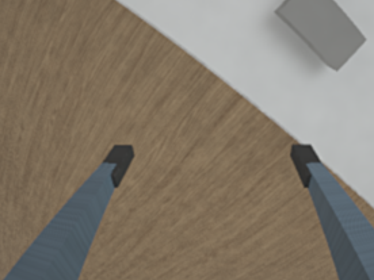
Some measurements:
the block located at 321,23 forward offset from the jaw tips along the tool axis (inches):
0.9
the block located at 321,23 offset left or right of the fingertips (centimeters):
right by 5.9
